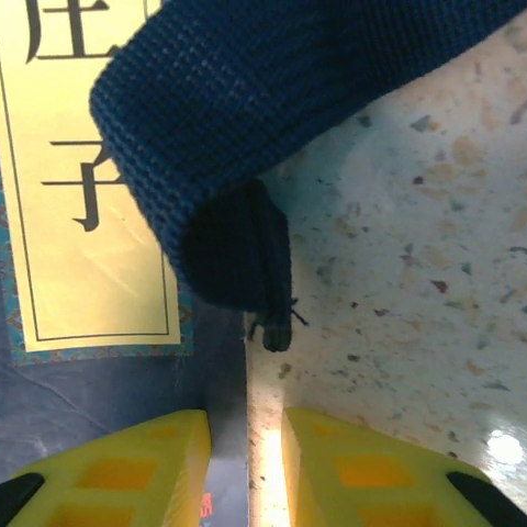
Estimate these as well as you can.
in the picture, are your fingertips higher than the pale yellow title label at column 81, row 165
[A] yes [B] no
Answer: [B]
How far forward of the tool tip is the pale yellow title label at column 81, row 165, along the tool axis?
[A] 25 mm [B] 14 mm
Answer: [B]
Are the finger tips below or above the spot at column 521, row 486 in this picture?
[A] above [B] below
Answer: [A]
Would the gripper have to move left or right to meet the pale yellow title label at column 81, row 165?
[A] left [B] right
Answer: [A]
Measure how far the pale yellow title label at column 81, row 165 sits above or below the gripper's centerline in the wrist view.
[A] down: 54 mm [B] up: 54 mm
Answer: [B]
